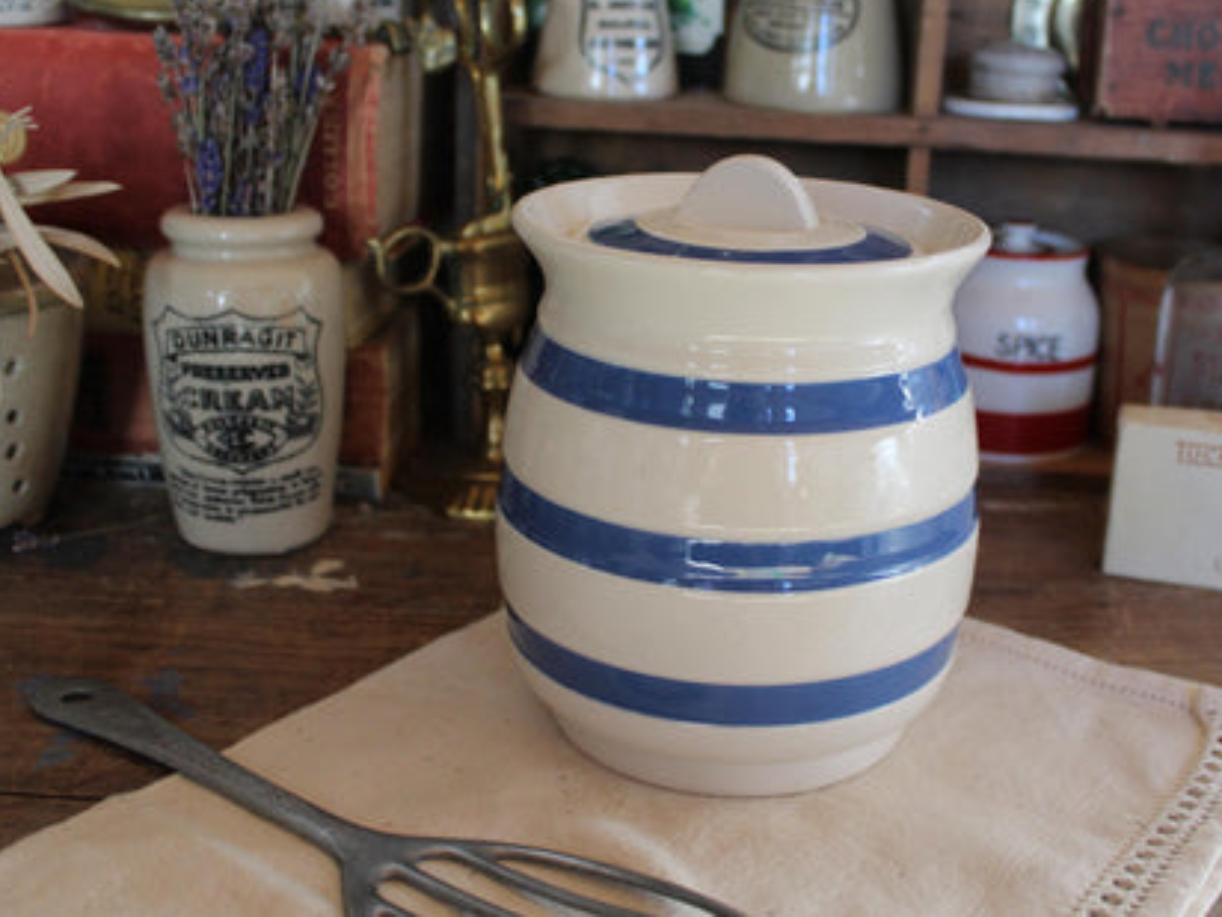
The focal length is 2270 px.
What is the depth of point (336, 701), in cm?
72.7
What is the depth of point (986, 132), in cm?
91.0
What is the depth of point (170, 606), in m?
0.791
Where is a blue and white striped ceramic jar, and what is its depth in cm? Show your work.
Pixel: (737, 473)
Edges: (725, 793), (754, 158)
Apparent size = √((754 − 725)² + (793 − 158)²) = 636 px
Actual size ≈ 18.4 cm
Distance = focal length × actual size / apparent size = 2270 × 18.4 / 636 = 65.7 cm
